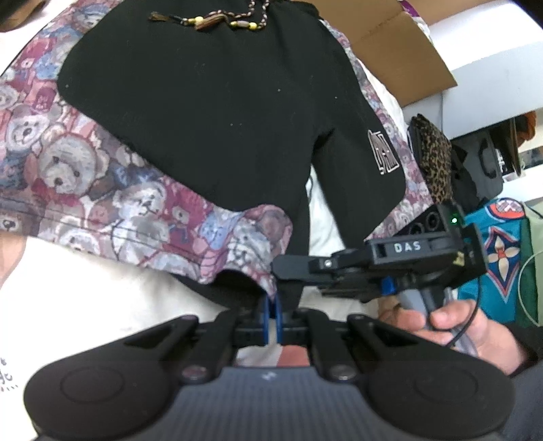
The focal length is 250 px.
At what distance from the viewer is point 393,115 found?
1.501 ft

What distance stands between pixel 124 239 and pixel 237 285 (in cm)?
7.9

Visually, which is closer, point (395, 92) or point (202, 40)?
point (202, 40)

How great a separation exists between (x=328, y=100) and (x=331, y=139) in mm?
75

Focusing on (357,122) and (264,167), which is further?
(357,122)

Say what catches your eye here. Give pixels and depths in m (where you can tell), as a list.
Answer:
- teddy-bear print side panels (101, 189): 0.126 m
- shorts (210, 112): 0.179 m
- cardboard box (400, 44): 0.393 m
- white bedsheet (85, 291)
- beaded drawstring (217, 20)

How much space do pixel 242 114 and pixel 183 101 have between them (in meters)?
0.054

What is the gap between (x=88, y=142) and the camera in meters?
0.119

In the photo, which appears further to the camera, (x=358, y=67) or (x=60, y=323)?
(x=358, y=67)

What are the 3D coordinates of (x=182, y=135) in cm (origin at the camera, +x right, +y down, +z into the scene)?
(-6.2, -7.4, 16.1)

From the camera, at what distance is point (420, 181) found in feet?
1.385

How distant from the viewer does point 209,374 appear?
57mm

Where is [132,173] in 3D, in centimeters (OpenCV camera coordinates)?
(-8.7, -4.2, 13.9)

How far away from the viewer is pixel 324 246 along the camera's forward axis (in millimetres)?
233

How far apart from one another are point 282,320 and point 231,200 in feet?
0.346

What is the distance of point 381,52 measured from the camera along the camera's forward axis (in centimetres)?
42.5

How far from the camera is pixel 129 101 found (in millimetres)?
140

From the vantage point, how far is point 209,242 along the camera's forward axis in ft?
0.532
